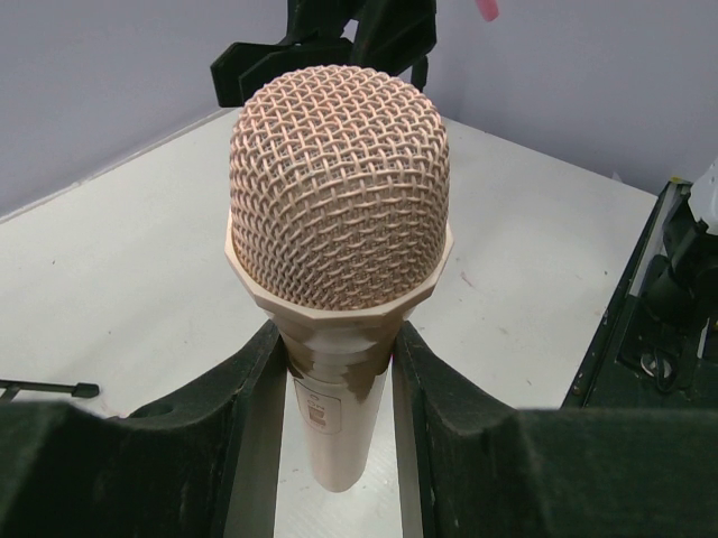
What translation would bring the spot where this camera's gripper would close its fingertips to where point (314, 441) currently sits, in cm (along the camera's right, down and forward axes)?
(-1.3, 4.8, 2.7)

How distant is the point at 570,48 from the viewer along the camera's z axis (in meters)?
0.67

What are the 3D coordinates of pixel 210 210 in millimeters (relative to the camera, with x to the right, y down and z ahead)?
(-216, -91, 623)

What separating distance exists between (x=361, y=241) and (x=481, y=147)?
74.0cm

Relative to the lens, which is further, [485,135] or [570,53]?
[485,135]

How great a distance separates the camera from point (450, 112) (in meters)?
0.86

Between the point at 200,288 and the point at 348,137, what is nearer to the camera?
the point at 348,137

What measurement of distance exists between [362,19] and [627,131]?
62.2 centimetres

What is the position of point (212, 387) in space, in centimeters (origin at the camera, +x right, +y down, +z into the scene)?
(-3.0, 2.3, 8.8)

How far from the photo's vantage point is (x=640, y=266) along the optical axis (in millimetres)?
570

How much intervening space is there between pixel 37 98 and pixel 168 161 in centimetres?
18.1

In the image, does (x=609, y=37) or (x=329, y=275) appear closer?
(x=329, y=275)

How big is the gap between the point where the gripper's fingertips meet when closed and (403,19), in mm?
206

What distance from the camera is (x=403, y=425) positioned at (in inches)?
4.59

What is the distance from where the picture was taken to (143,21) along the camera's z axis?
646mm

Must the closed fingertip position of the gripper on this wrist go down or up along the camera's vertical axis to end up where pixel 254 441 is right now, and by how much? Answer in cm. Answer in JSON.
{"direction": "down", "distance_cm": 1.7}

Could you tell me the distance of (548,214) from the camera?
25.10 inches

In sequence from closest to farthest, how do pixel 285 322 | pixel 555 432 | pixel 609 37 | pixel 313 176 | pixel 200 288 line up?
pixel 555 432
pixel 313 176
pixel 285 322
pixel 200 288
pixel 609 37

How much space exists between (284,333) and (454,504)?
0.06 meters

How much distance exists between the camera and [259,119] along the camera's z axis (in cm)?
7.9

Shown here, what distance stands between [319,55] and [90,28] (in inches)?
20.11

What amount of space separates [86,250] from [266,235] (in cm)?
58.5

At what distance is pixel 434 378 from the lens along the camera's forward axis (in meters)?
0.09

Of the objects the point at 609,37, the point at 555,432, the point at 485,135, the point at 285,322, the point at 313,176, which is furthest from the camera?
the point at 485,135

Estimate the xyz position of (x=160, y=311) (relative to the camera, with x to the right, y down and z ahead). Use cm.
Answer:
(-23.0, 4.2, 50.0)

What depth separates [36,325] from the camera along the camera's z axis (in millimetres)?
481

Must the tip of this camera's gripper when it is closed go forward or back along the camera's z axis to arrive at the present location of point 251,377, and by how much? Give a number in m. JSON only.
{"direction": "back", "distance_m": 0.054}
